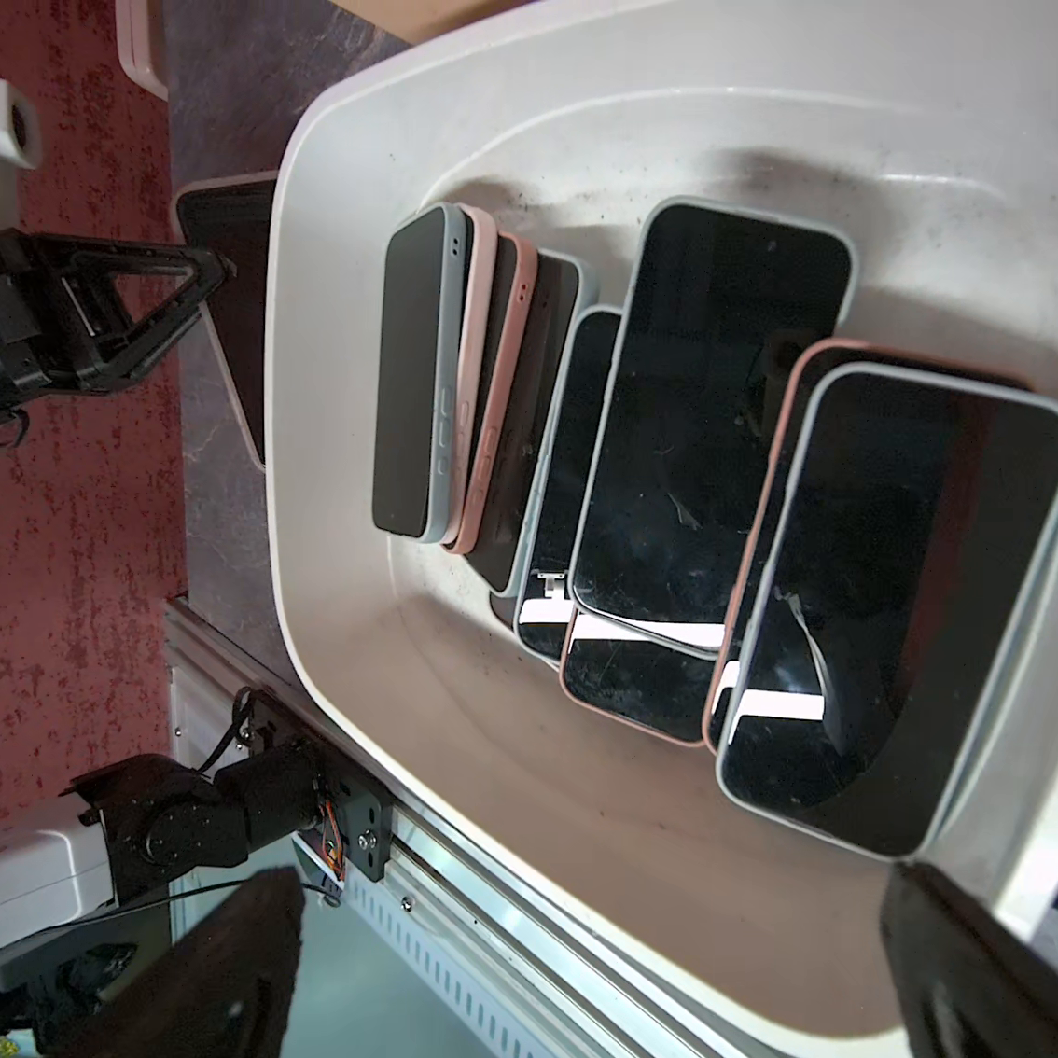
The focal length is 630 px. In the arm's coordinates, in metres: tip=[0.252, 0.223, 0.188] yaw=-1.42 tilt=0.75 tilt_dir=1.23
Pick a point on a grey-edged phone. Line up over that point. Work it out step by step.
Grey-edged phone: at (424, 258)
Where the gripper would land: (870, 665)
Gap right in the picture ≈ -0.210 m
Gap up in the picture ≈ 0.152 m
Picture right, in the arm's axes = (cos(yaw), sin(yaw)) = (cos(-1.42), sin(-1.42)) = (0.150, -0.989)
Picture up, in the arm's axes = (-sin(yaw), cos(yaw)) = (0.989, 0.150)
Move = gap right · picture right + gap up · picture up = -0.210 · (0.150, -0.989) + 0.152 · (0.989, 0.150) = (0.119, 0.230) m
Target = tip + move = (0.252, 0.223) + (0.119, 0.230) = (0.371, 0.453) m
Distance to move = √(0.119² + 0.230²) = 0.259 m
Lined up to begin with (within 0.02 m)? 0.259 ≥ 0.02, so no
